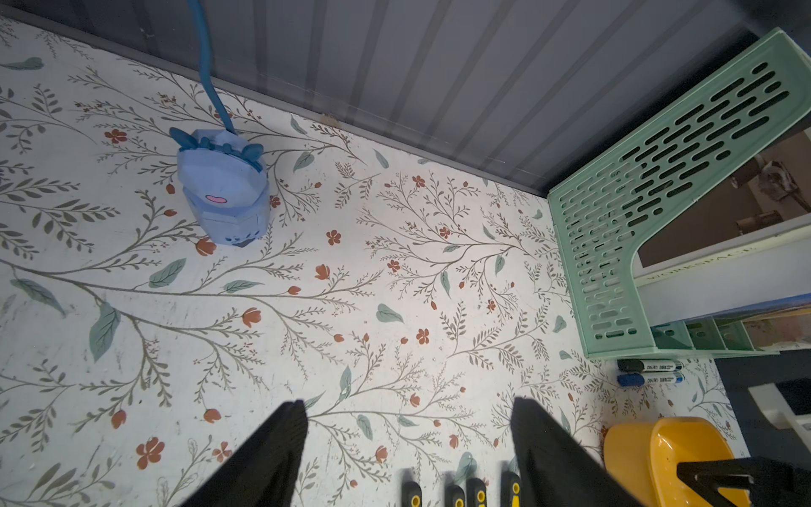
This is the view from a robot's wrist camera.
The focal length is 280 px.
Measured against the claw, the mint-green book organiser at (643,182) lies right.
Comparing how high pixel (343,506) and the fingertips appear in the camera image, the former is lower.
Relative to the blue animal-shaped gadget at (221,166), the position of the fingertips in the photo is lower.
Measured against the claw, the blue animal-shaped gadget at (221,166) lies left.
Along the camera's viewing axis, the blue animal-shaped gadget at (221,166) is 192 mm out.
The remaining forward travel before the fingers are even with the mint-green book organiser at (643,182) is 288 mm.
